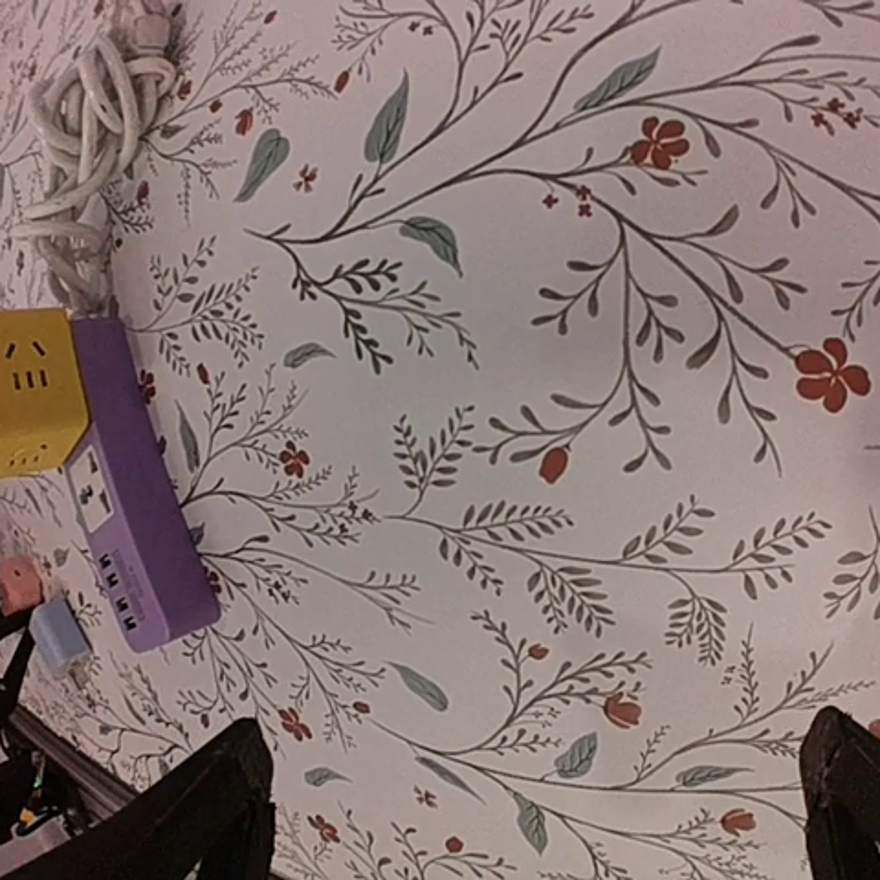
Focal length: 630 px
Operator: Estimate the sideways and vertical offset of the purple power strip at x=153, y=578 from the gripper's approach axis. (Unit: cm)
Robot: Move the gripper 16.1 cm to the left and 6.4 cm down.
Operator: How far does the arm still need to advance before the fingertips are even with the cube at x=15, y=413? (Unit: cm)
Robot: About 11.7 cm.
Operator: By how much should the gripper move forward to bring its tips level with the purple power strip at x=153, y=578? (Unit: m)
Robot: Still 0.122 m.
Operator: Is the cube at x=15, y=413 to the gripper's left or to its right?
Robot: I'm going with left.
